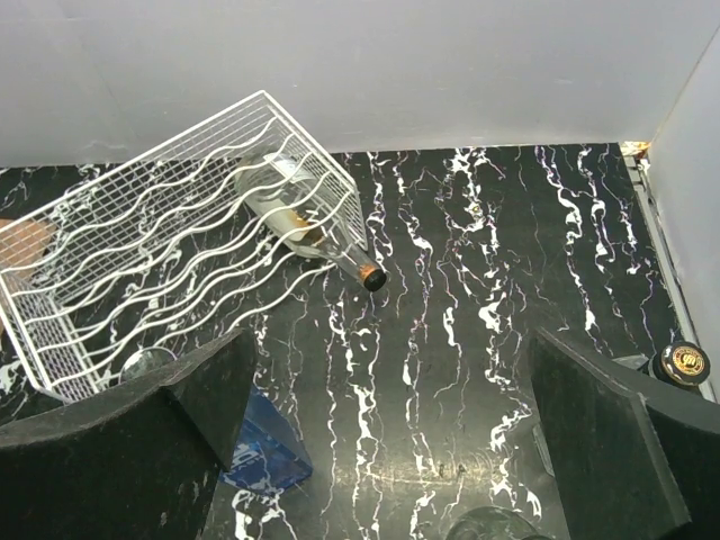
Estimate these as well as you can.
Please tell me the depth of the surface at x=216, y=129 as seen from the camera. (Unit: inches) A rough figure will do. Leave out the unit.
25
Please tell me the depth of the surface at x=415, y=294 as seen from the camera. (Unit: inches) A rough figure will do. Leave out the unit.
25
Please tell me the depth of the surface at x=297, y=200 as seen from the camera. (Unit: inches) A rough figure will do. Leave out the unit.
24
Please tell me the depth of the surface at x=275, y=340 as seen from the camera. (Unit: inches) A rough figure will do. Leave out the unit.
25
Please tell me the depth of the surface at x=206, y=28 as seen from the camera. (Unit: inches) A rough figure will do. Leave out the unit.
24
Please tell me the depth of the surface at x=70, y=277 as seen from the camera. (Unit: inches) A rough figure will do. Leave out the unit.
25
